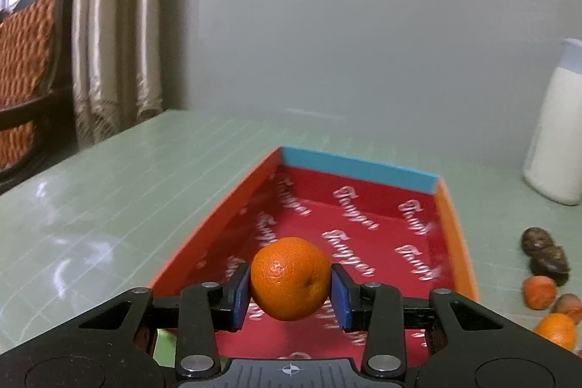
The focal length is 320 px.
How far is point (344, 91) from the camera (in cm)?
58.4
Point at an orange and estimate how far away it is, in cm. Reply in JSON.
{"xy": [290, 272], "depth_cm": 12.6}
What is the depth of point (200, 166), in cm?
41.2
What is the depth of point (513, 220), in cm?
34.4
